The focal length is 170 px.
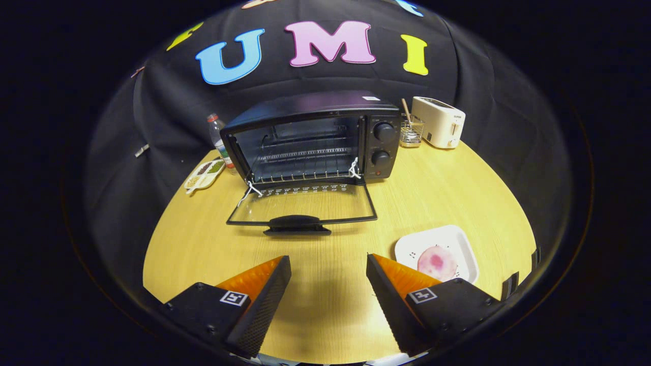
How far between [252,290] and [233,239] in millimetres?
268

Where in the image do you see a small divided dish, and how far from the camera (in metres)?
(204, 174), 0.462 metres

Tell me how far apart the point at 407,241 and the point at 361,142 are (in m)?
0.219

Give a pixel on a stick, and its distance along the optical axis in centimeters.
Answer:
(406, 109), 47.1 centimeters

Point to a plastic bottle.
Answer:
(218,137)

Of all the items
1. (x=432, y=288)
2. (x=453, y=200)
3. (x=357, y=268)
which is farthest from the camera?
(x=453, y=200)

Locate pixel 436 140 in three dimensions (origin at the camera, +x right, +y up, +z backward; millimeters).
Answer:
(351, 186, -447)

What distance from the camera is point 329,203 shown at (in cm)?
35.0

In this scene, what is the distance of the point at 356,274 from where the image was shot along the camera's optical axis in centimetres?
23.0

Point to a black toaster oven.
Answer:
(315, 134)

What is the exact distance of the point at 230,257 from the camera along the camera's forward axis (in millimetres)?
261

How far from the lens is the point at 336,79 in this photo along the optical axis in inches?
20.46

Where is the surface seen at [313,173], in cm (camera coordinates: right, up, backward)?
(-3.6, 4.0, -34.9)

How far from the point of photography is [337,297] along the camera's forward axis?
202mm

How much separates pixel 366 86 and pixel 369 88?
0.056 feet

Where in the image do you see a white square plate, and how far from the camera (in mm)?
(412,249), 244 mm

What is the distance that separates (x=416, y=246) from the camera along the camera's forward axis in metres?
0.245

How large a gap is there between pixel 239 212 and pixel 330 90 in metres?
0.595

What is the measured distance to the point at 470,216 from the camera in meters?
0.263

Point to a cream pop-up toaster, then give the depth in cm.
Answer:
(438, 122), 39.8 cm

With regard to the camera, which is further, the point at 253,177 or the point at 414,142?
the point at 414,142

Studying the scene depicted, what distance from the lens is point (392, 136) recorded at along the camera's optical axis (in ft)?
0.888

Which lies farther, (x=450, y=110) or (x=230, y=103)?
(x=230, y=103)
